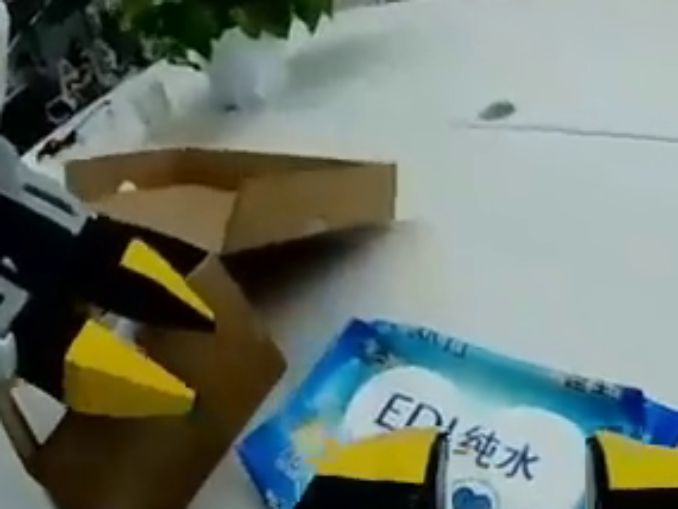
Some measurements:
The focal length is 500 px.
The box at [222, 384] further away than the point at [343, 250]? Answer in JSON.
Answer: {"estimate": false}
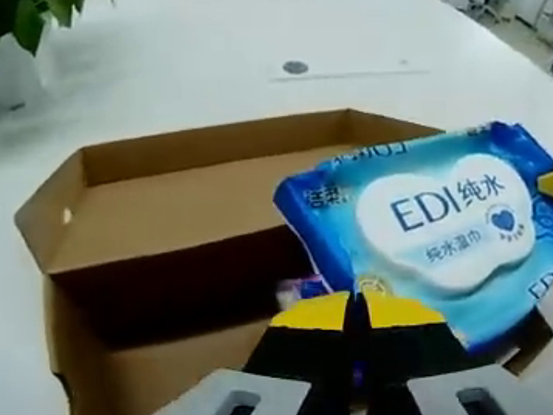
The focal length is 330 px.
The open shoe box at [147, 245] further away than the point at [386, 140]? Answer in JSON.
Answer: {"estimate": false}
